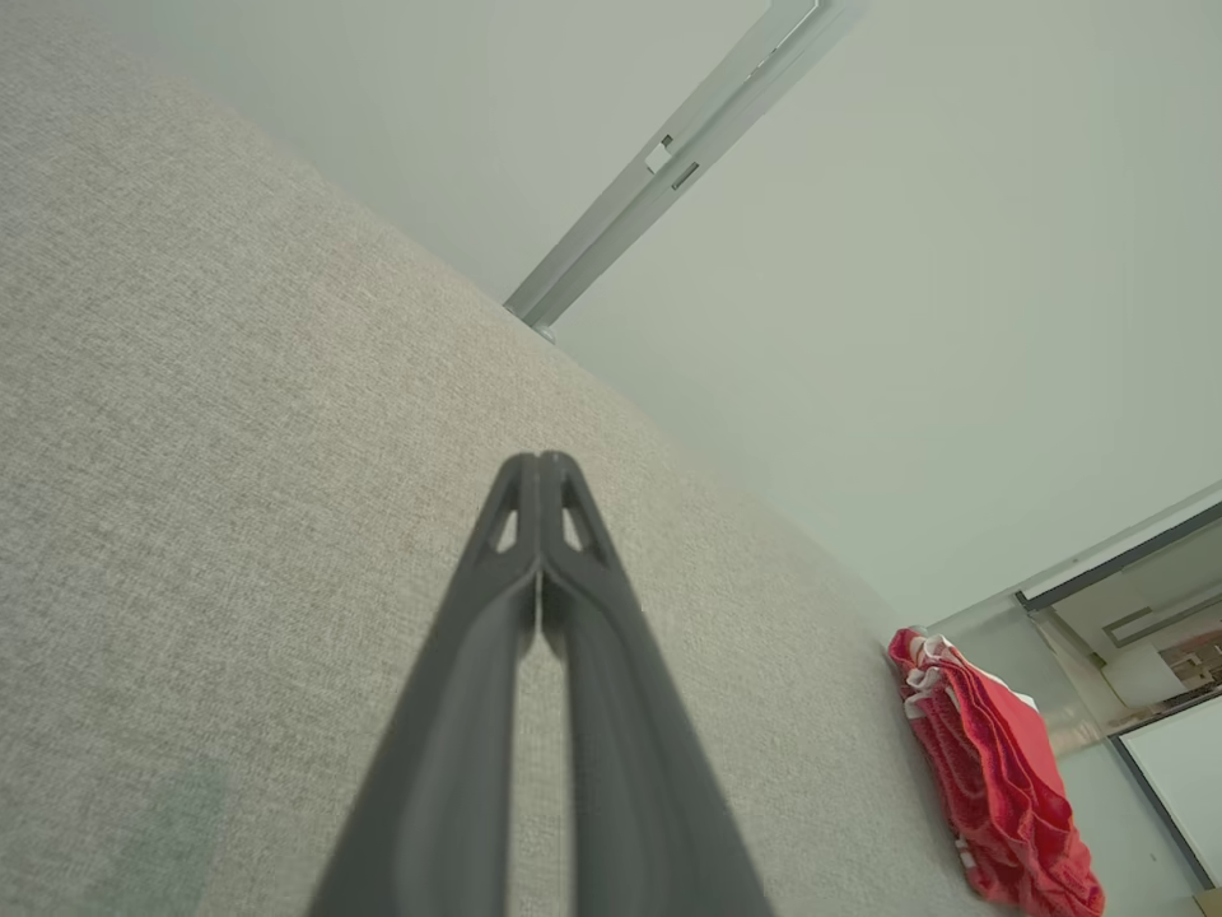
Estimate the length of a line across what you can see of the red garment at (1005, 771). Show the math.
Actual span ~ 7.5 cm
Opposite edges: (941, 795), (1052, 754)
Span in pixels = sqrt((1052 - 941)**2 + (795 - 754)**2) = 118 px
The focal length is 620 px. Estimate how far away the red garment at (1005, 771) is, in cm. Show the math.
Depth = focal length * actual span / span in pixels = 620 * 7.5 / 118 = 39.4 cm
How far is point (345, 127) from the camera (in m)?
0.64
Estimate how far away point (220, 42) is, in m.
0.59
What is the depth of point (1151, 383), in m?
0.81
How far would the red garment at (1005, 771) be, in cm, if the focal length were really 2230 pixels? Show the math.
Depth = focal length * actual span / span in pixels = 2230 * 7.5 / 118 = 141.7 cm
